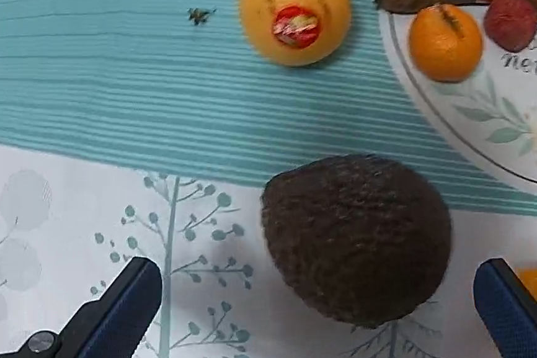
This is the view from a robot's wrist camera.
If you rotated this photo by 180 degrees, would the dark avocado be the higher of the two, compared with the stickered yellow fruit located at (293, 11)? yes
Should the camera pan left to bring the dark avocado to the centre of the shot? no
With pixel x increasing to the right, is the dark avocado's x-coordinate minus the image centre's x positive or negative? positive
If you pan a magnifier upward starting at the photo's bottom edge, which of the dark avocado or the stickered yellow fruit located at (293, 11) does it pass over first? the dark avocado
